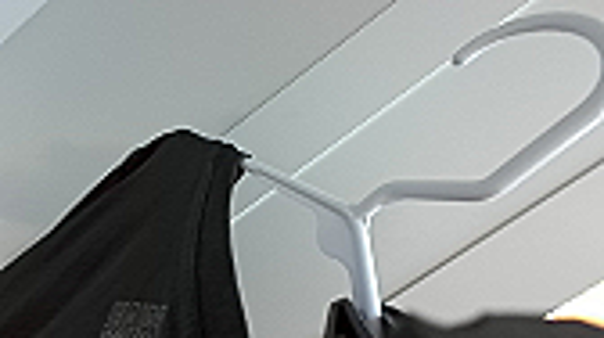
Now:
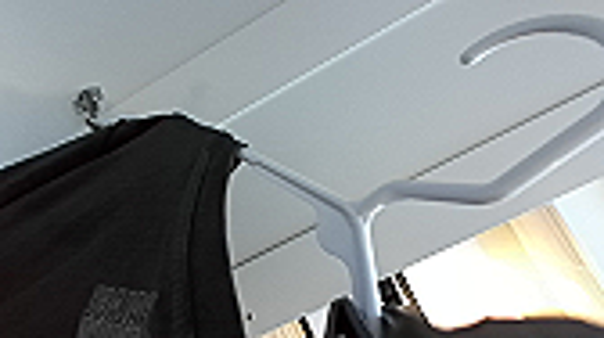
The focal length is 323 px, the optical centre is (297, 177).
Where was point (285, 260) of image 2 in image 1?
out of view
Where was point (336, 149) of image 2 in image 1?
[279, 289]
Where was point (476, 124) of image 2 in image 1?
[420, 252]
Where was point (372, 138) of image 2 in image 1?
[314, 275]
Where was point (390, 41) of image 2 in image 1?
[318, 173]
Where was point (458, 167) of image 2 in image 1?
[408, 301]
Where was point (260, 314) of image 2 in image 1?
out of view
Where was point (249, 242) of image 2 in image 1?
out of view
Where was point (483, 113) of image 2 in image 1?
[426, 239]
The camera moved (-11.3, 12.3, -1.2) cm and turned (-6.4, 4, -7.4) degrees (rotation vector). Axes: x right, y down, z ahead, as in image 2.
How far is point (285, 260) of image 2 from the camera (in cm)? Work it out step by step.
Same point in image 1: out of view, so can't triangulate
Depth: about 42.0 cm
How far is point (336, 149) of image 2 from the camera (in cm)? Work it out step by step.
Same point in image 1: (279, 289)
Lens distortion: small
With the camera's turn undone = (279, 289) rotated by (6.4, -4, 7.4) degrees = (246, 246)
Disparity in y = 246 - 149 = 97 px
Pixels from centre = 246 - 177 = 69 px
Depth = (focal length * move down - pixels from centre * move ahead) / disparity = (323 * 12.3 - 69 * (-1.2)) / 97 = (3972.9 - (-82.8)) / 97 = 4055.7 / 97 = 41.8 cm
